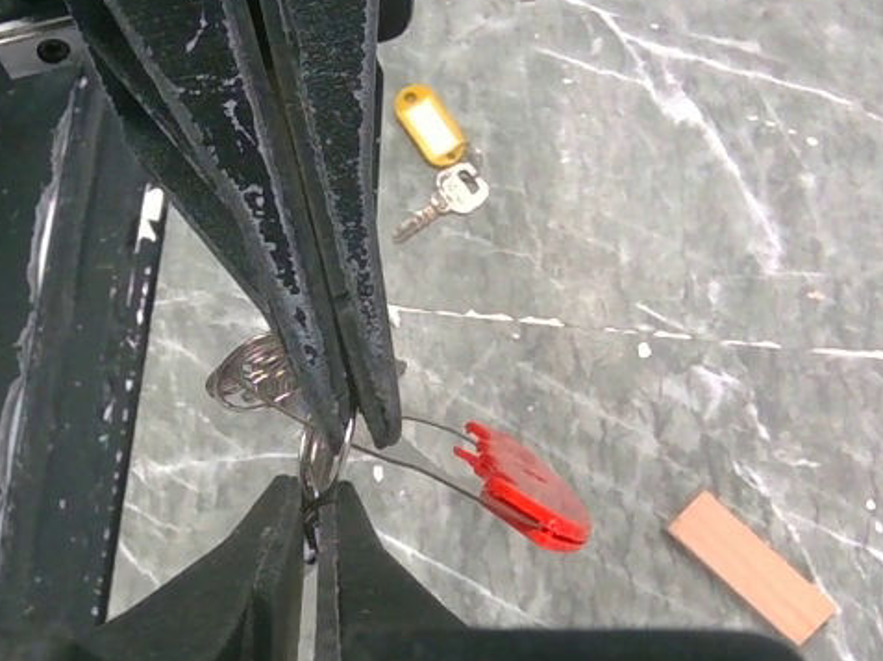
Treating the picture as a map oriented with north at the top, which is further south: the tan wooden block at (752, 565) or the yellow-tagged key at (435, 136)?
the tan wooden block
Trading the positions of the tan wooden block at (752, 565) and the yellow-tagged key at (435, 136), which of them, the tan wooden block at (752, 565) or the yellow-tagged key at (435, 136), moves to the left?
the tan wooden block
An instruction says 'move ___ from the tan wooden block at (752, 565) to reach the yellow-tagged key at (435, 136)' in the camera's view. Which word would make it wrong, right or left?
right
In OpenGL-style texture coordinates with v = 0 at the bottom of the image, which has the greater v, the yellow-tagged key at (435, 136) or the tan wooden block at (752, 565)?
the yellow-tagged key
